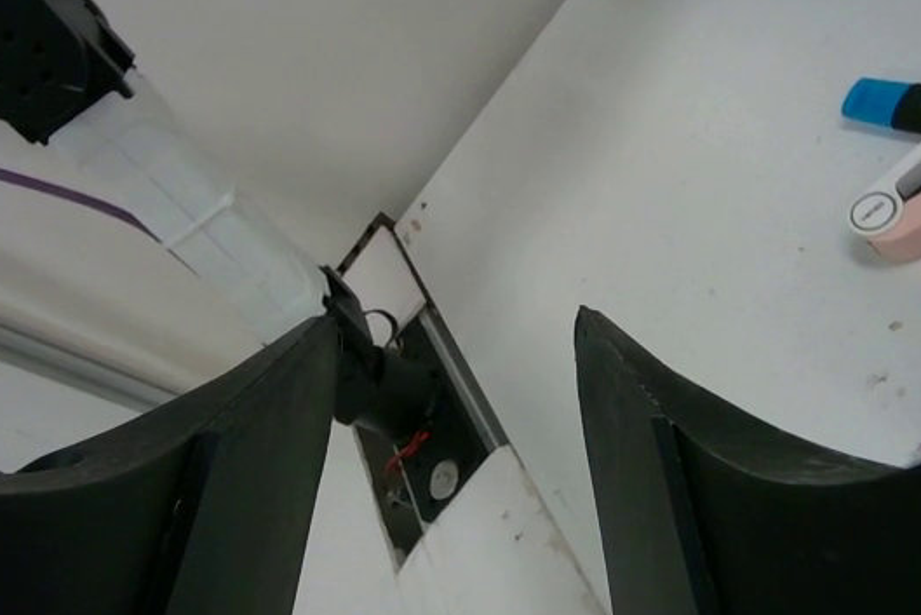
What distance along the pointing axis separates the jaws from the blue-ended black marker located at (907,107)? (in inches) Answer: Close to 8 inches.
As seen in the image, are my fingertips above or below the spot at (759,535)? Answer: The fingertips appear above the spot at (759,535) in the image.
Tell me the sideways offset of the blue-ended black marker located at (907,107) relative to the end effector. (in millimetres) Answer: Maybe 227 millimetres right.
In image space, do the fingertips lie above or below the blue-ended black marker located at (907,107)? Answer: In the camera image, the fingertips are below the blue-ended black marker located at (907,107).
